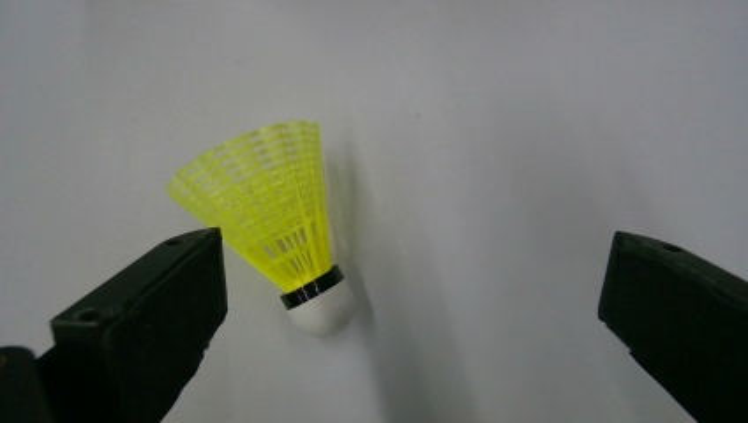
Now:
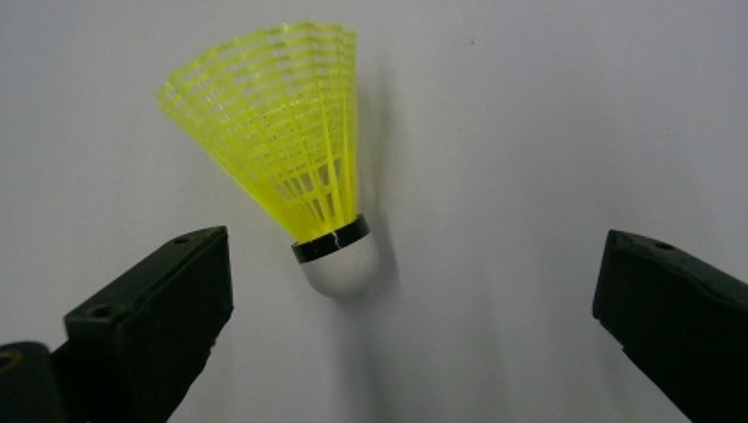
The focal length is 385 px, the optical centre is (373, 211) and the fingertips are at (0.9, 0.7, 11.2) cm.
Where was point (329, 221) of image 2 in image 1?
[308, 272]
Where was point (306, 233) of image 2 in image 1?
[291, 284]
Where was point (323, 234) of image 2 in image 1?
[305, 283]
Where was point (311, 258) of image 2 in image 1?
[296, 304]
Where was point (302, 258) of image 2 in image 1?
[289, 305]
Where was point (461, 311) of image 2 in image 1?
[430, 338]
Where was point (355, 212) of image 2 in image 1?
[330, 263]
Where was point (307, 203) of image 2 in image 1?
[290, 259]
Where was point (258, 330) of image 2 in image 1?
[256, 373]
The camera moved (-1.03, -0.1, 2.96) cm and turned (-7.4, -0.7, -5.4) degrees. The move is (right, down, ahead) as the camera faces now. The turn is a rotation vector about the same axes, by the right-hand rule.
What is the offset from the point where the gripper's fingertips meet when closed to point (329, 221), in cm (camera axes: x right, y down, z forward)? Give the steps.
In image 1: (308, 272)
Lens distortion: small
Without the rotation = (308, 272) rotated by (7.4, 0.7, 5.4) degrees = (310, 216)
Shift in x = 310 - 329 = -19 px
Pixels from centre = 310 - 373 = -63 px
Depth = (focal length * move right - pixels from centre * move ahead) / shift = (385 * (-1.03) - (-63) * 2.96) / (-19) = (-396.55 - (-186.48)) / (-19) = -210.07 / (-19) = 11.1 cm
Right of the camera = (x - centre x) * depth / focal length = (329 - 373) * 11.1 / 385 = -1.3 cm
Down from the camera = (y - centre y) * depth / focal length = (221 - 211) * 11.1 / 385 = 0.3 cm
Offset = (right, down, depth) - fingertips = (-1.3, 0.3, 11.1) - (0.9, 0.7, 11.2) = (-2.2, -0.4, -0.1) cm
Between the fingers? maybe
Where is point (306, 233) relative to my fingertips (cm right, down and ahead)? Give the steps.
In image 1: (291, 284)
Lens distortion: small
Without the rotation = (291, 284) rotated by (7.4, 0.7, 5.4) degrees = (293, 226)
Shift in x = 293 - 306 = -13 px
Pixels from centre = 293 - 373 = -80 px
Depth = (focal length * move right - pixels from centre * move ahead) / shift = (385 * (-1.03) - (-80) * 2.96) / (-13) = (-396.55 - (-236.8)) / (-13) = -159.75 / (-13) = 12.3 cm
Right of the camera = (x - centre x) * depth / focal length = (306 - 373) * 12.3 / 385 = -2.1 cm
Down from the camera = (y - centre y) * depth / focal length = (233 - 211) * 12.3 / 385 = 0.7 cm
Offset = (right, down, depth) - fingertips = (-2.1, 0.7, 12.3) - (0.9, 0.7, 11.2) = (-3.0, 0.0, 1.1) cm
Between the fingers? maybe
